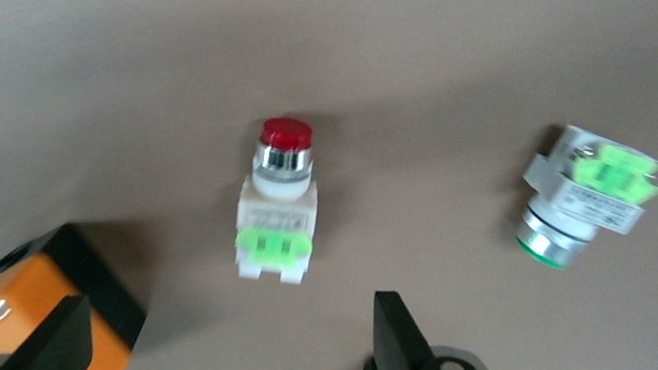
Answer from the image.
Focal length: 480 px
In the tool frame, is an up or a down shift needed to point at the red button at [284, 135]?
up

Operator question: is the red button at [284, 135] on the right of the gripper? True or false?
true

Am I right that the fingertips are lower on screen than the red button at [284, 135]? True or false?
true

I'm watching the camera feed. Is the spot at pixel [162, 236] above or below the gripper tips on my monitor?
above

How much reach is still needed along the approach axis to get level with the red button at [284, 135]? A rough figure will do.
6 centimetres

